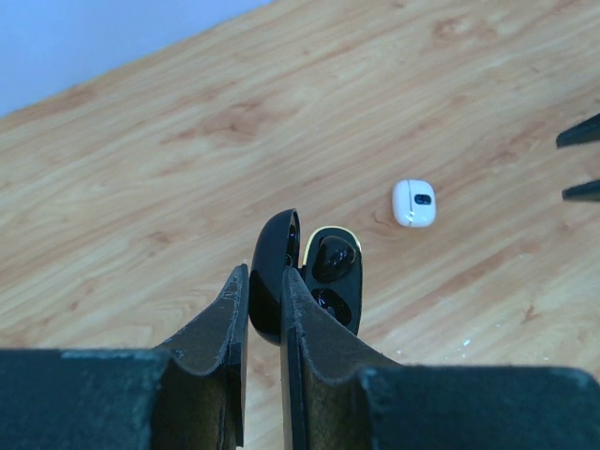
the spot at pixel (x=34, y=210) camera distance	443 mm.
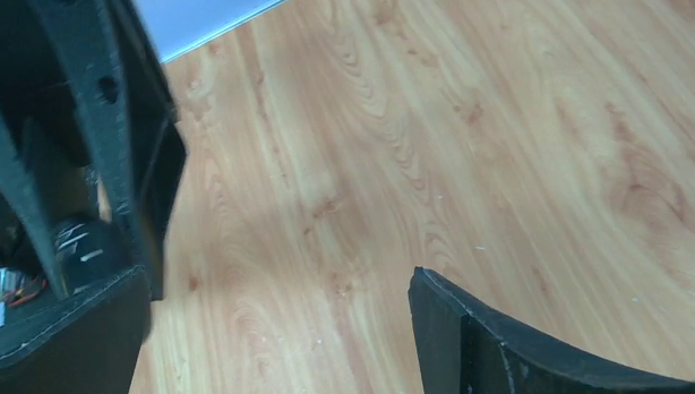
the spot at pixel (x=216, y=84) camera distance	644 mm.
